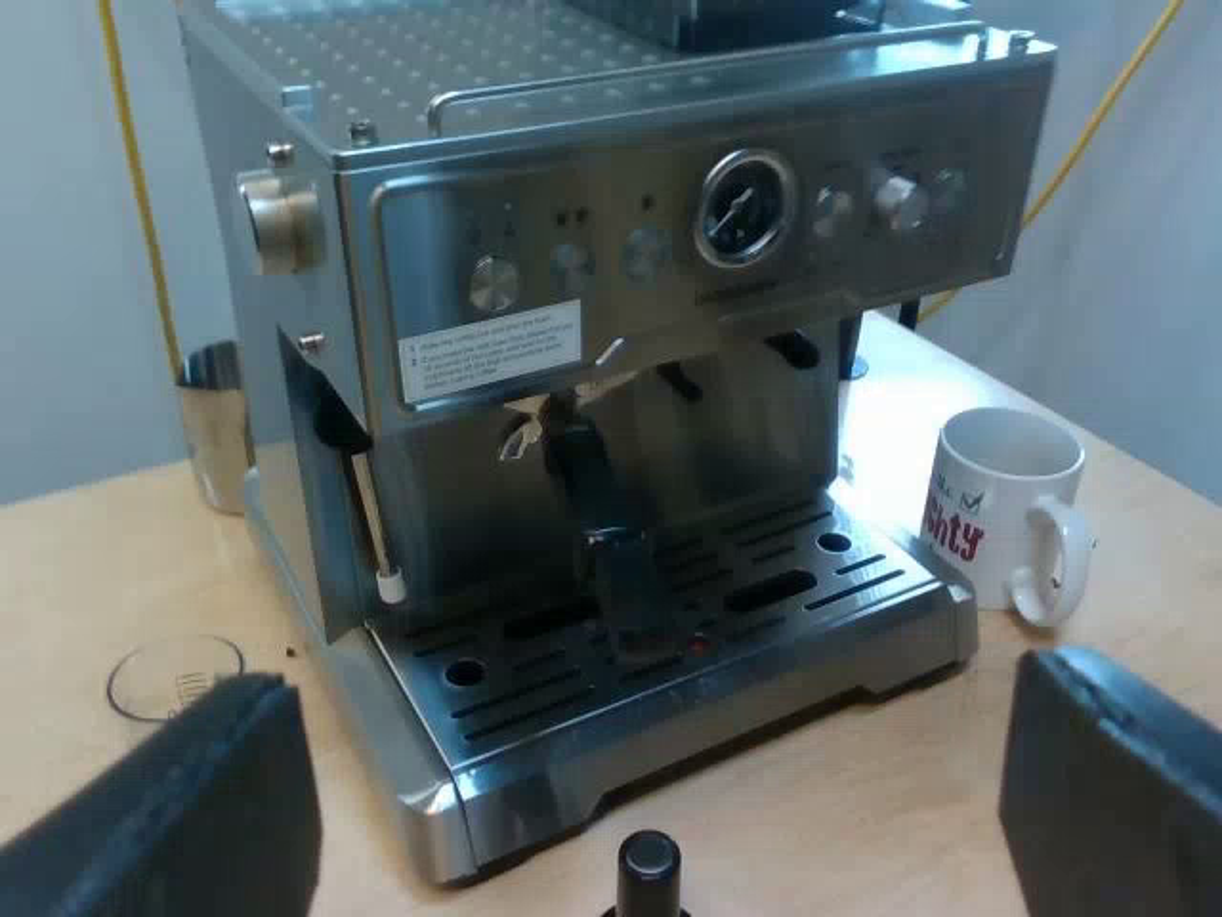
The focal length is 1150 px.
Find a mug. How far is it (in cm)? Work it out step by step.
Position in the image: (1003, 520)
Edge pixels: (993, 606), (1031, 415)
Size in pixels = sqrt((1031 - 993)^2 + (606 - 415)^2) = 195 px
Physical size: about 11.5 cm
Distance from the camera = focal length * physical size / size in pixels = 1150 * 11.5 / 195 = 67.8 cm
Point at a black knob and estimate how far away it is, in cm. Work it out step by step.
Position in the image: (652, 858)
Edge pixels: (619, 874), (678, 874)
Size in pixels = 678 - 619 = 59 px
Physical size: about 2.3 cm
Distance from the camera = focal length * physical size / size in pixels = 1150 * 2.3 / 59 = 44.8 cm
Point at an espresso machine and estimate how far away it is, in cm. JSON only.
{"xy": [554, 253], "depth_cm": 39.9}
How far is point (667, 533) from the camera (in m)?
0.65
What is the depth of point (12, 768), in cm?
56.7
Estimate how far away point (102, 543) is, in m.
0.72
